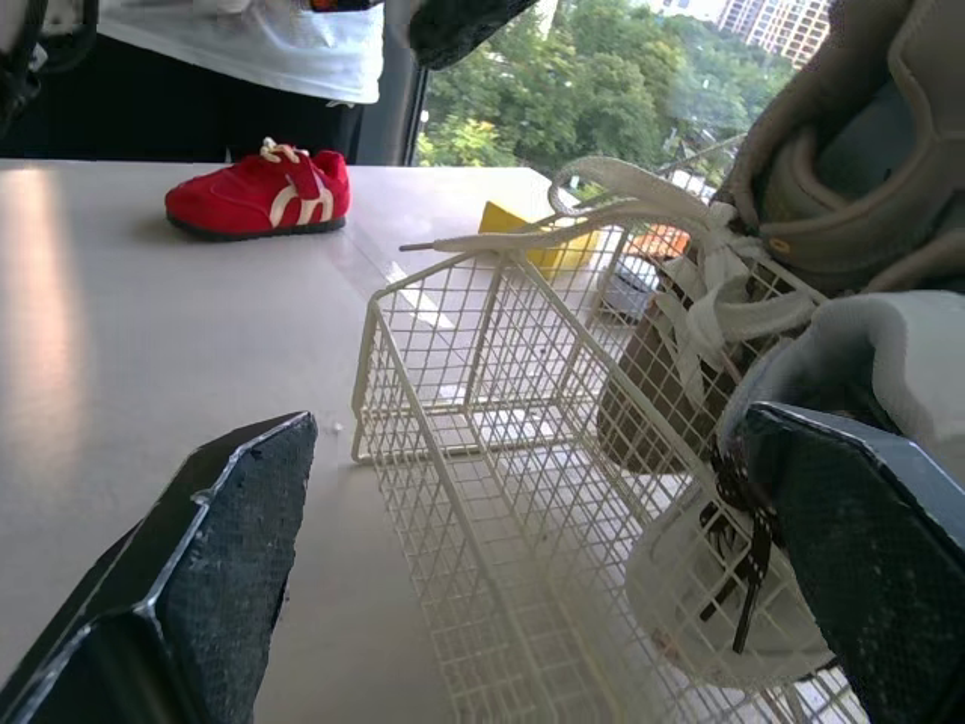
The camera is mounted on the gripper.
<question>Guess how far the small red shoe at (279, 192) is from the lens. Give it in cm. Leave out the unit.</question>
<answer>50.6</answer>
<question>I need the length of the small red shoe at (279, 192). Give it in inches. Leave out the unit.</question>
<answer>5.9</answer>
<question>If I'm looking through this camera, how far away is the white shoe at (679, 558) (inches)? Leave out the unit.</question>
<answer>7.9</answer>
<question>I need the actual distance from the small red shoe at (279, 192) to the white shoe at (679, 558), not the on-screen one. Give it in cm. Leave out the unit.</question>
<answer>44.6</answer>
